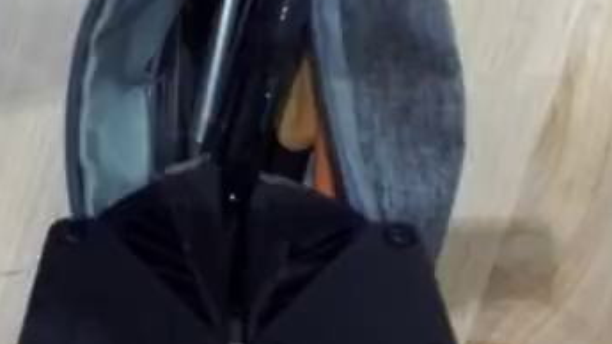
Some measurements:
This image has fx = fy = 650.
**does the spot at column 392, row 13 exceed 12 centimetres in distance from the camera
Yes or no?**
Yes

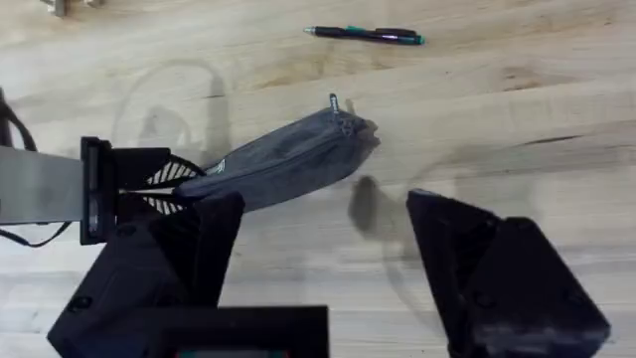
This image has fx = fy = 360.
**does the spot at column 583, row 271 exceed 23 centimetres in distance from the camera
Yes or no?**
Yes

